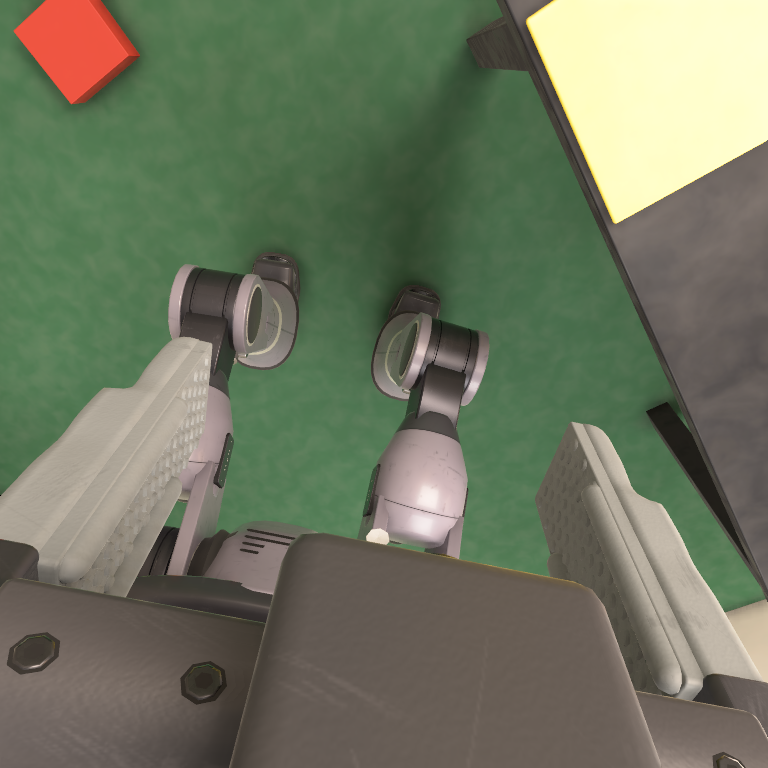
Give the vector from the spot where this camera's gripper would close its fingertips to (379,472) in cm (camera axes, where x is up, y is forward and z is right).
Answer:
(-9.8, 55.8, -0.6)

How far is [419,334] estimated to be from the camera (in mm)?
764

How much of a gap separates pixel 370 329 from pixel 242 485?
546 mm

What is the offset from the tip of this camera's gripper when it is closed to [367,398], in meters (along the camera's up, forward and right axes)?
(-0.022, 1.176, -0.038)

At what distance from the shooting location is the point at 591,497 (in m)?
0.128

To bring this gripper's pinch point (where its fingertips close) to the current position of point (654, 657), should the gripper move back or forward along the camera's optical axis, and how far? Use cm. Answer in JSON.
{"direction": "back", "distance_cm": 6.4}

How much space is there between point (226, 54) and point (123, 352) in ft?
2.159

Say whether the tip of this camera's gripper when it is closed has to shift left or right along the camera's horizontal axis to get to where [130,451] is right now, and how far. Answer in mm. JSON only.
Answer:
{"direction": "left", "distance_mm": 46}

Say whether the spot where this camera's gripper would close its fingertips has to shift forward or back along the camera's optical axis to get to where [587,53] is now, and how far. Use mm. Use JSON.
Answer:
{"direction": "forward", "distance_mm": 188}

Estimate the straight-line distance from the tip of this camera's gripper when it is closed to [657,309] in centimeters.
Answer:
34.4

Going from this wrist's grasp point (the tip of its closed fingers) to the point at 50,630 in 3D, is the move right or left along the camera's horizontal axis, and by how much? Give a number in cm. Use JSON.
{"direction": "left", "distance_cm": 3.6}

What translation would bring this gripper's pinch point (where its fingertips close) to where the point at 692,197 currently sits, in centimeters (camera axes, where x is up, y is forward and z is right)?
(13.6, 23.1, 20.7)

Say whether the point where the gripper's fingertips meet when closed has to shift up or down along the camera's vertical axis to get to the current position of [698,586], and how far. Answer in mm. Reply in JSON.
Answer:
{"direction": "down", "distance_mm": 26}

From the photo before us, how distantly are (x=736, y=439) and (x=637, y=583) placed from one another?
447 millimetres

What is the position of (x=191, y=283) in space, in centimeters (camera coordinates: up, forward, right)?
(13.0, 74.8, -24.8)

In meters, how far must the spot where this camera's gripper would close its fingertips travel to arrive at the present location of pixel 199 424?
0.049

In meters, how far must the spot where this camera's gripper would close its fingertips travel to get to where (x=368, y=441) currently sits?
1.241

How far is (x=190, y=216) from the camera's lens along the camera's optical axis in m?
1.147

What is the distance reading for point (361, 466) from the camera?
1429 mm

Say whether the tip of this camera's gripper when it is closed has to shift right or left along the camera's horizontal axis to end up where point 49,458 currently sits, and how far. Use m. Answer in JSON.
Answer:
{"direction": "left", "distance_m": 0.057}
